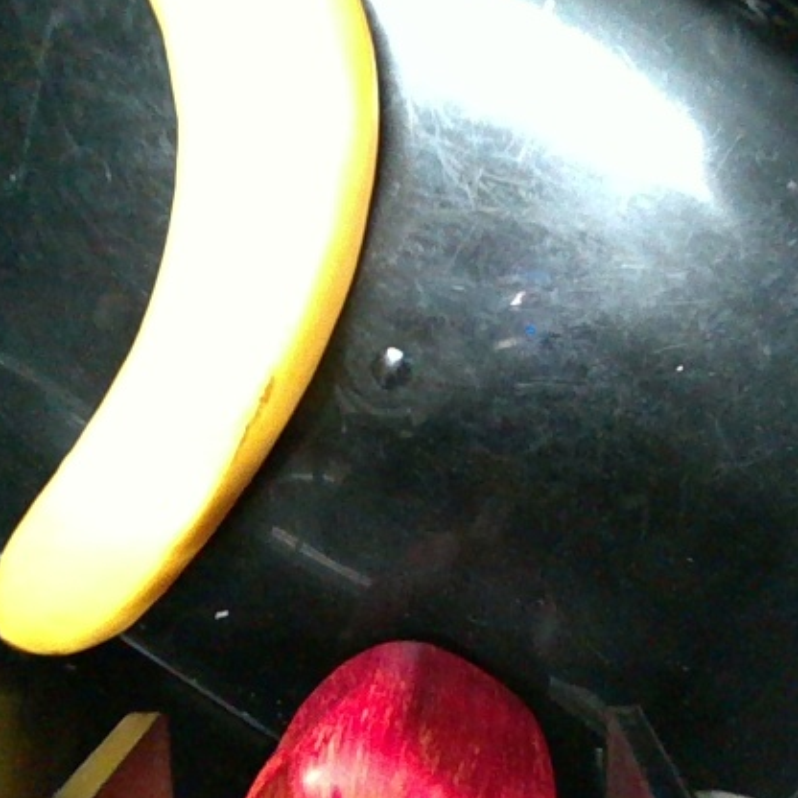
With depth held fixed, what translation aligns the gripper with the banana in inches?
That's 0.8 inches left and 5.2 inches up.

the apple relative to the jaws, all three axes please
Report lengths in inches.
It needs 0.2 inches right, 0.1 inches down and 0.8 inches back.

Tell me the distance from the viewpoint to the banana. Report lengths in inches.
The banana sits about 5.3 inches away.

